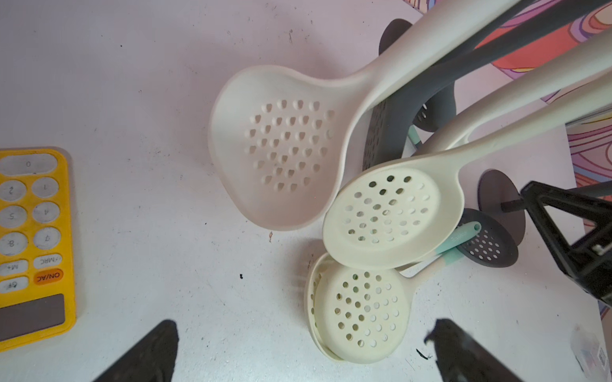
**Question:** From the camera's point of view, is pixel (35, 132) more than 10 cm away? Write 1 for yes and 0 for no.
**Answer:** 1

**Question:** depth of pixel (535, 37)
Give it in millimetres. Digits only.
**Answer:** 123

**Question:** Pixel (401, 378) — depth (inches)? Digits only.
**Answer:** 13.1

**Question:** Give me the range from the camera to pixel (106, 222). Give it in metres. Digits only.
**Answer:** 0.232

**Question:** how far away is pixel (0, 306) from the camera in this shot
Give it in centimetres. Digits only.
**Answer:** 18.6

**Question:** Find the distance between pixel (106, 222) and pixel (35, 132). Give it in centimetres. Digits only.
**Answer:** 9.1

